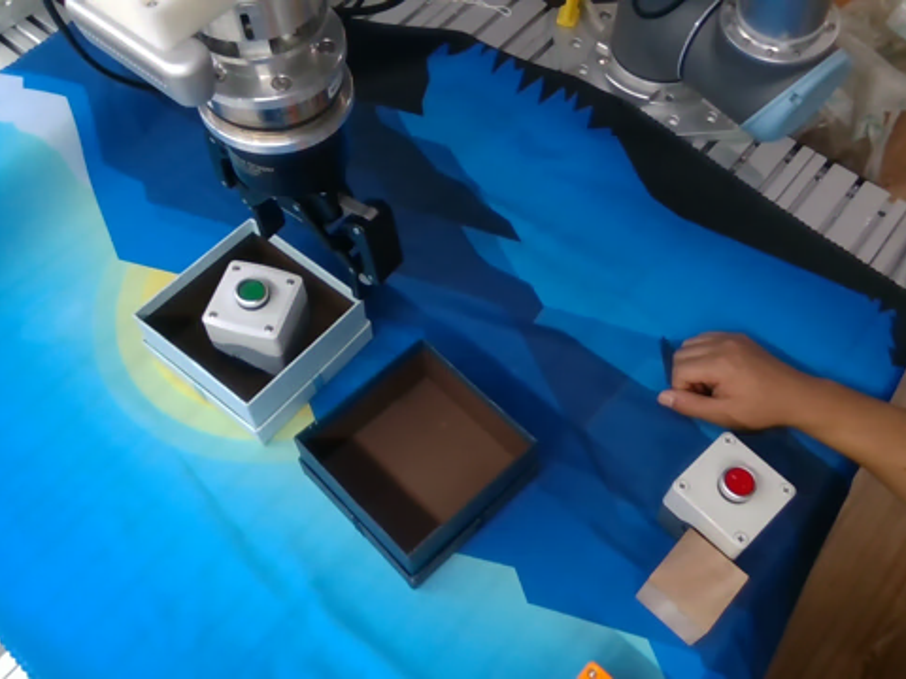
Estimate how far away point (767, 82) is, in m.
0.85
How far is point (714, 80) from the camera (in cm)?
89.6
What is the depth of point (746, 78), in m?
0.86
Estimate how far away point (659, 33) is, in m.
0.92
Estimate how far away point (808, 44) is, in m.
0.81
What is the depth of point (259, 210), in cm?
62.4
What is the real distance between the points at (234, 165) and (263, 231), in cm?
12.5
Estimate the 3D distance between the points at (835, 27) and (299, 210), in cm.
55.9
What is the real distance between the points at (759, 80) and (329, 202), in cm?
50.7
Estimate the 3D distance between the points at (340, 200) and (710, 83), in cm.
51.6
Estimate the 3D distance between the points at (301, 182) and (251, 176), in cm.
2.9
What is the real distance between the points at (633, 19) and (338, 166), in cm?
53.7
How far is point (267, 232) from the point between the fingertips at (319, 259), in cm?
4.5
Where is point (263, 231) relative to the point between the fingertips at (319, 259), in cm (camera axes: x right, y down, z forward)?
-4.2, -2.1, 0.0
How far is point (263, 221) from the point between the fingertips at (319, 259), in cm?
4.9
